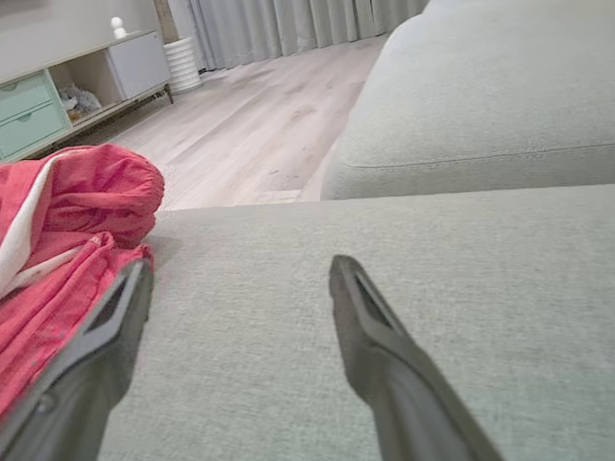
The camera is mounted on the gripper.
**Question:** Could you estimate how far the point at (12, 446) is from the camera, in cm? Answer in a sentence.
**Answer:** The range from the camera to the point at (12, 446) is 5.5 cm.

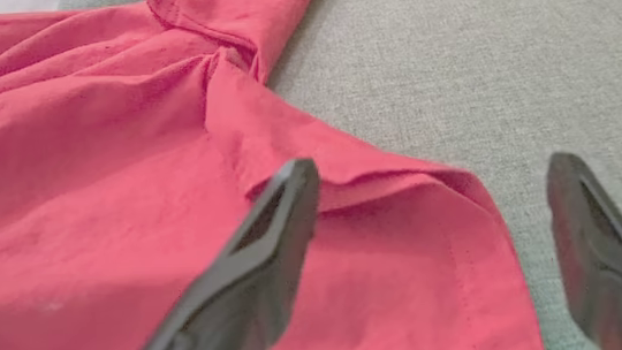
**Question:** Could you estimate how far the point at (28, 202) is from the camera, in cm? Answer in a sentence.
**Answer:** The range from the camera to the point at (28, 202) is 21.8 cm.

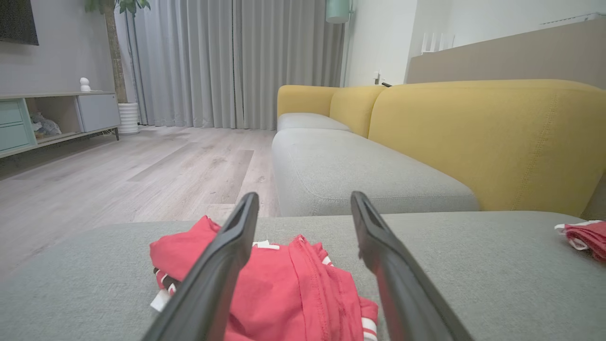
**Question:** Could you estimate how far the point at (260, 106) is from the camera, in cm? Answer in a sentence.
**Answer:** The range from the camera to the point at (260, 106) is 348.0 cm.

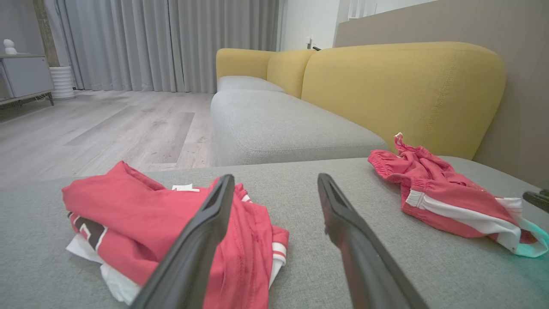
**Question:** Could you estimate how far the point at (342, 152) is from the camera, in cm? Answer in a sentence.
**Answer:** The range from the camera to the point at (342, 152) is 68.0 cm.

